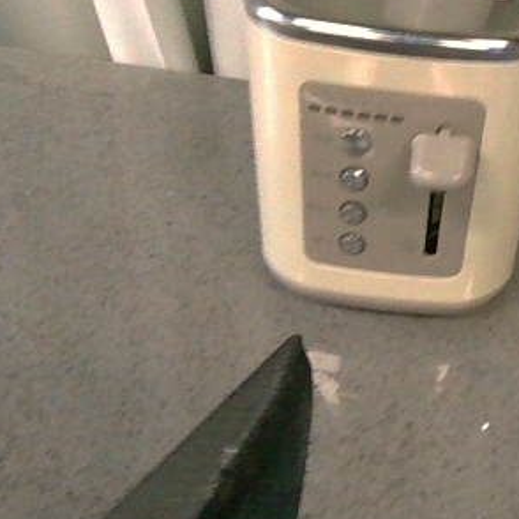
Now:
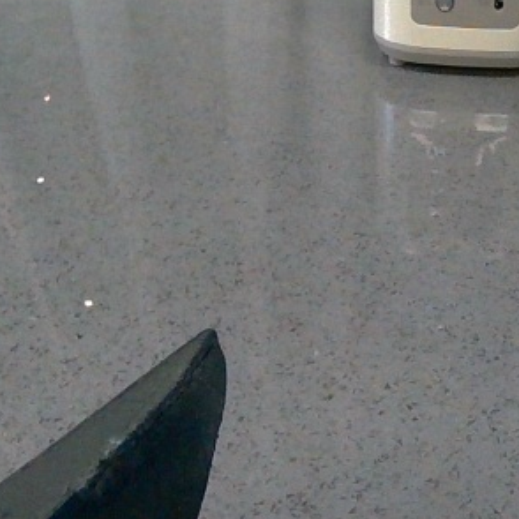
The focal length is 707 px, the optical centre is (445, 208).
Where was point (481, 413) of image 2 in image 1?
out of view
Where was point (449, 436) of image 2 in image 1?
out of view
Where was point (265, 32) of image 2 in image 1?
[130, 201]
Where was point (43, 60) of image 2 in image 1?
out of view
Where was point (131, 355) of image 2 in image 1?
out of view
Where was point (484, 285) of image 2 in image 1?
out of view
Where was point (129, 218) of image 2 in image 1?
out of view
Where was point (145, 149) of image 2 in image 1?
out of view
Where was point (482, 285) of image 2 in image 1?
out of view
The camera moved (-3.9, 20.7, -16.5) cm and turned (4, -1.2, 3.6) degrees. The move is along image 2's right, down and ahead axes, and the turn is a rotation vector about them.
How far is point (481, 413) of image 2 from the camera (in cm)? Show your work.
Match in image 1: out of view, so can't triangulate
Estimated depth ~ 28.4 cm
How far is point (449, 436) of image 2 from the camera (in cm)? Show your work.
Match in image 1: out of view, so can't triangulate
Estimated depth ~ 27.4 cm
